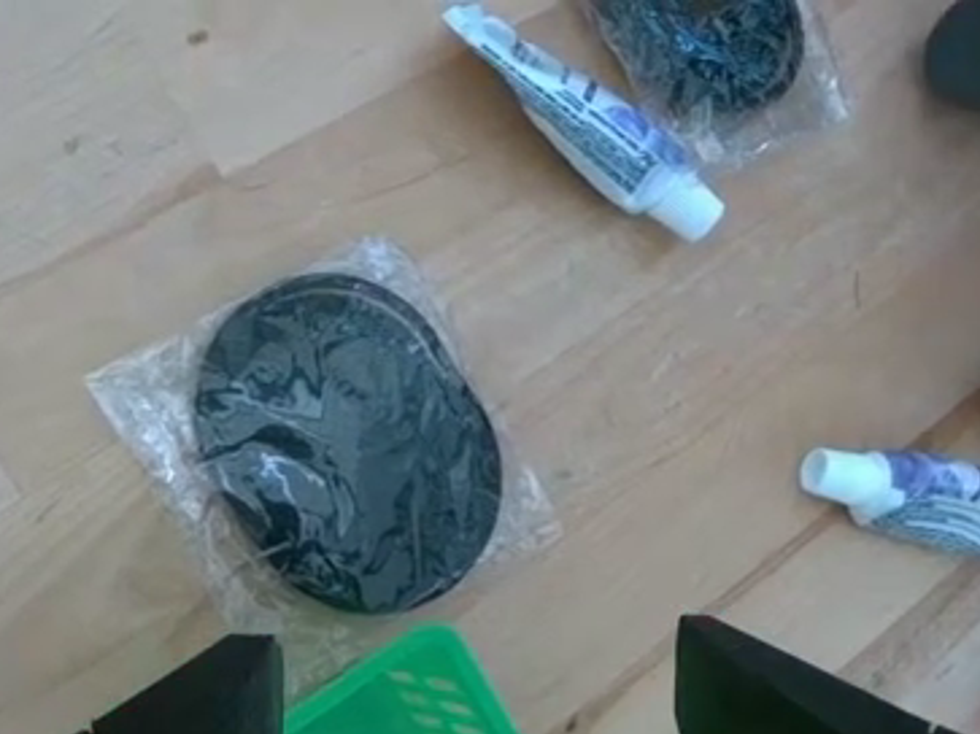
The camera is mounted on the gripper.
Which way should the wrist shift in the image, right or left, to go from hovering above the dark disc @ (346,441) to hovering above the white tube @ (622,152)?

right

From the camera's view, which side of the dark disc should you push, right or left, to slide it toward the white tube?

left

